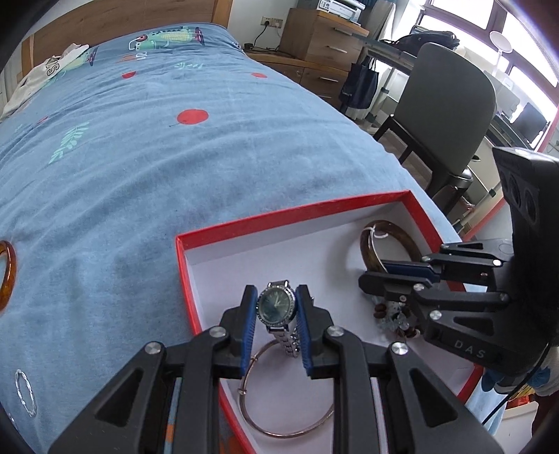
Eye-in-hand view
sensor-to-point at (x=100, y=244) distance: 12.2 centimetres
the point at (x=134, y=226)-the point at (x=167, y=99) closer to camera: the point at (x=134, y=226)
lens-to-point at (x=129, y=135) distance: 20.0 centimetres
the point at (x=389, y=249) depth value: 17.7 centimetres
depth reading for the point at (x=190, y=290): 10.8 centimetres
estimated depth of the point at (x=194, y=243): 11.9 centimetres
